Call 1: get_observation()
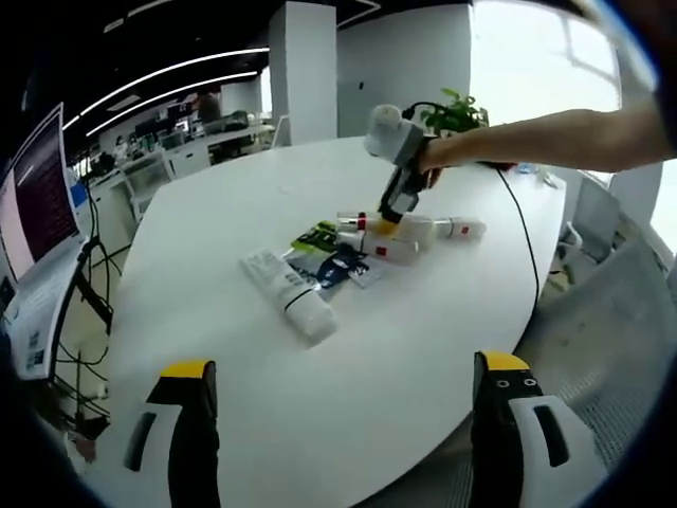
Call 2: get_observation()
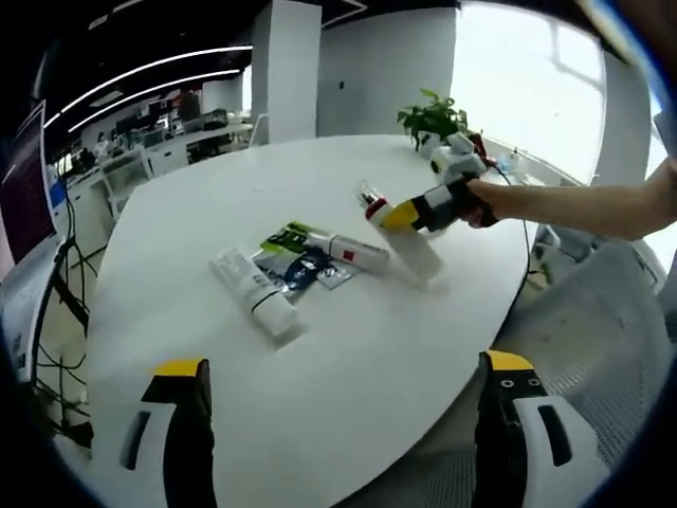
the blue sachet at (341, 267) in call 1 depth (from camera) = 31.3 cm.
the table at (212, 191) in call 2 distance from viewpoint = 54.2 cm.
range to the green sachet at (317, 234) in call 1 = 38.4 cm.
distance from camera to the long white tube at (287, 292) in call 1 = 24.8 cm.
